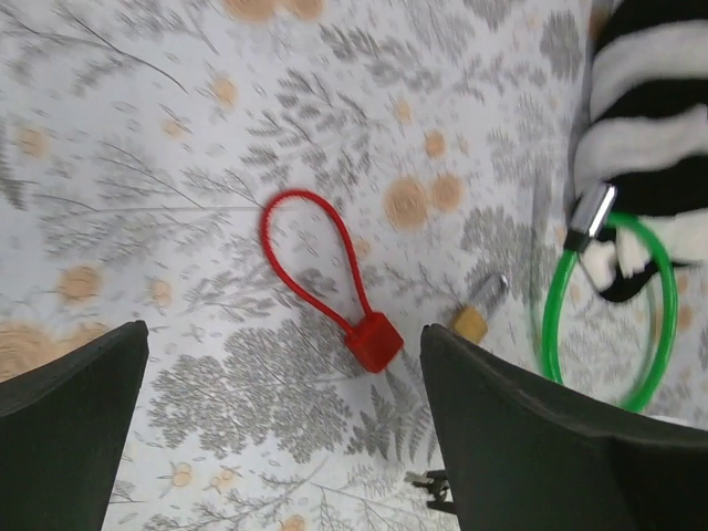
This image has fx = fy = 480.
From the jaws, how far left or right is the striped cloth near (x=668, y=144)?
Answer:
Right 13.2 inches.
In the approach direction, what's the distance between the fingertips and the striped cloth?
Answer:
10.6 inches.
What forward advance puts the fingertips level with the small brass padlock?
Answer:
5.1 inches.
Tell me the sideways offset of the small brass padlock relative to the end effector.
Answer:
Right 5.7 inches.
